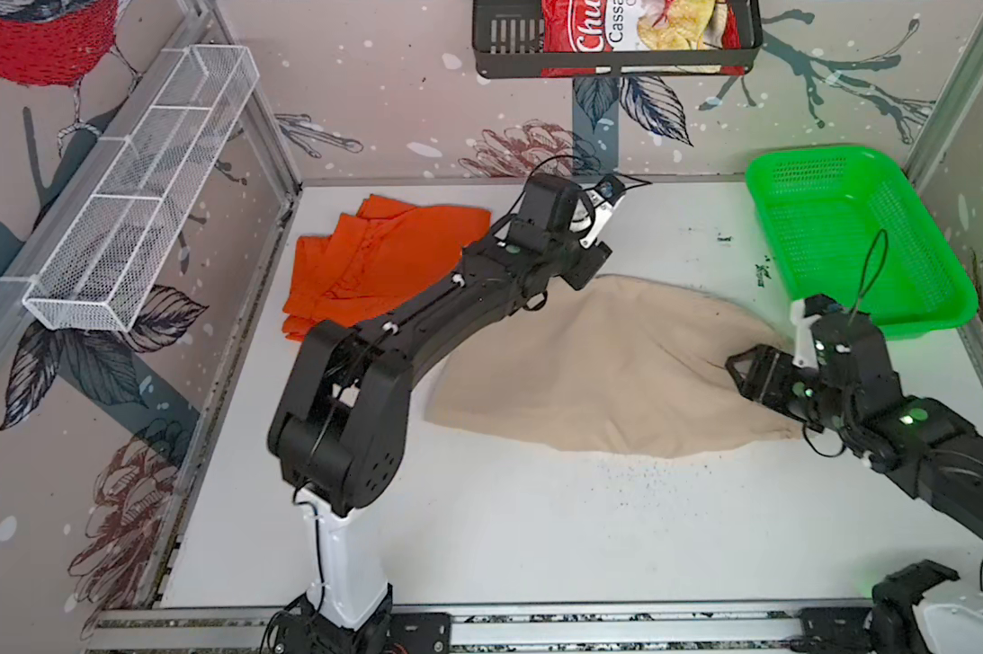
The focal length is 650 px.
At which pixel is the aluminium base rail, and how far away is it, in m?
(638, 653), 0.759 m
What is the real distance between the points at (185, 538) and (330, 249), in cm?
45.1
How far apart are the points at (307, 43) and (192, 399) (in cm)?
58.2
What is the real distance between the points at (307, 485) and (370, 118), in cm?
76.6
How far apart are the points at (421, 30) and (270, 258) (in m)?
0.501
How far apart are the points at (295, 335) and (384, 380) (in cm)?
59.6
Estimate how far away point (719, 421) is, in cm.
88.7
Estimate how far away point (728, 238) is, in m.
1.143
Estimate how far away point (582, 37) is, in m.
0.896
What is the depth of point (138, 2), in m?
0.861
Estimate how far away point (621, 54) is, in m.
0.906
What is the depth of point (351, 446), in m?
0.496
